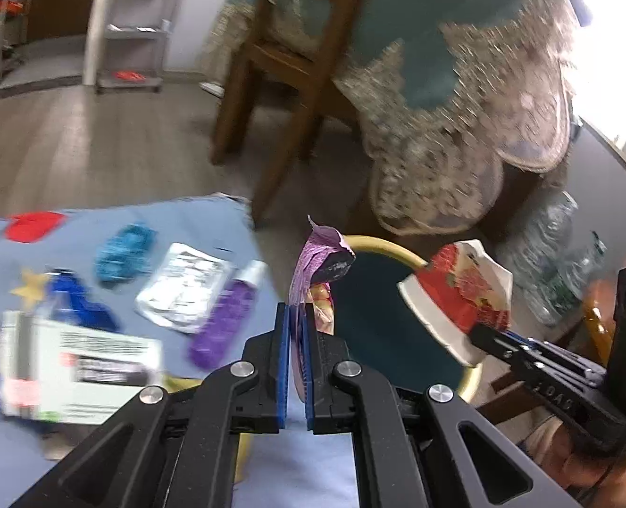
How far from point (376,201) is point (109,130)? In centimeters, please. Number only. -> 96.6
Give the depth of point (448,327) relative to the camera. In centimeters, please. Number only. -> 20.7
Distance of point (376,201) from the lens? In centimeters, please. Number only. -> 43.7
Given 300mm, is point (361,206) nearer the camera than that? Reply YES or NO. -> NO.
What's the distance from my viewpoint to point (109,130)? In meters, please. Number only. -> 0.783
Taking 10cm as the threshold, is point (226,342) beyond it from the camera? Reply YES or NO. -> YES.
